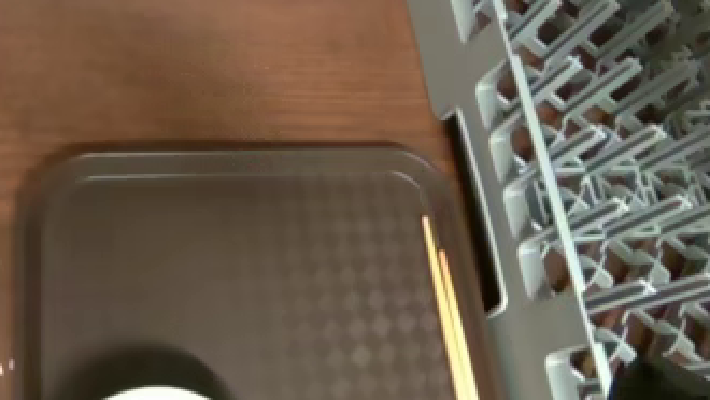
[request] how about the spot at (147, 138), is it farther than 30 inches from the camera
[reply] No.
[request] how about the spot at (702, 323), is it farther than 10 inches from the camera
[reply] Yes.
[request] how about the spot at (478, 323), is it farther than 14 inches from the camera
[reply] Yes.
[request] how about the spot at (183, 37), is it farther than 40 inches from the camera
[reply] No.
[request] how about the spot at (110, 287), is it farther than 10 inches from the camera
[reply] Yes.
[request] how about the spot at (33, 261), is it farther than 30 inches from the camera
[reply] No.
